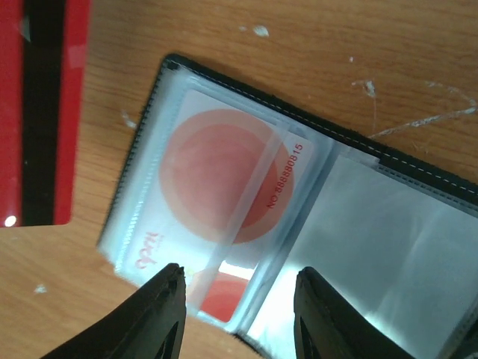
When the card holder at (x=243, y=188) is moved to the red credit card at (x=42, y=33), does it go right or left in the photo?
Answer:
Left
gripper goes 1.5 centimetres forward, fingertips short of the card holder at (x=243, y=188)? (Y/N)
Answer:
Y
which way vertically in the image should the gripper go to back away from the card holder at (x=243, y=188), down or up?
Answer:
Down
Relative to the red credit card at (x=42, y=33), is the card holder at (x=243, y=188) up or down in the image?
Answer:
Down
